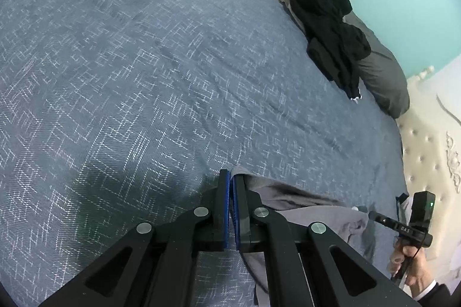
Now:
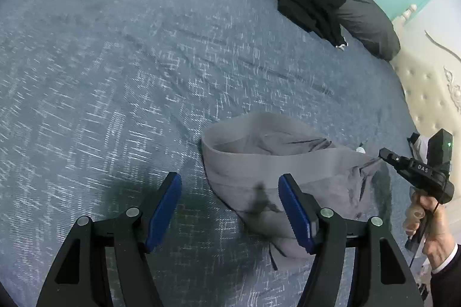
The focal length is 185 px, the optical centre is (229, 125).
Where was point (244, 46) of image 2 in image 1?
[273, 89]
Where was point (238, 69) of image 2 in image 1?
[264, 113]
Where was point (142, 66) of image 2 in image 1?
[175, 90]
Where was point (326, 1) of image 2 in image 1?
[352, 50]
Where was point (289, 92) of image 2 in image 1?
[303, 144]
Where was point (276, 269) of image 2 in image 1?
[256, 304]
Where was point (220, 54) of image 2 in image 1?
[250, 94]
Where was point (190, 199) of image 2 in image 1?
hidden
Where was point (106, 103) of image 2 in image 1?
[131, 122]
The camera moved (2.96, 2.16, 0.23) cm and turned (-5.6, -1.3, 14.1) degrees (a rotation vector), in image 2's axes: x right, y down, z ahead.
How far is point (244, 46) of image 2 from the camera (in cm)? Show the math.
Match in image 1: (273, 89)
Lens distortion: too large to triangulate
Depth by eye ≈ 24.5 cm
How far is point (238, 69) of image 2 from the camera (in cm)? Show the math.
Match in image 1: (264, 113)
Lens distortion: small
Corrected for the turn = (264, 113) rotated by (5.6, 1.3, -14.1) degrees = (263, 86)
Shift in x = 263 - 238 = 25 px
Pixels from centre = 263 - 229 = 34 px
Depth = (focal length * move right - pixels from centre * move ahead) / shift = (185 * 2.96 - 34 * 0.23) / 25 = (547.6 - 7.82) / 25 = 539.78 / 25 = 21.6 cm
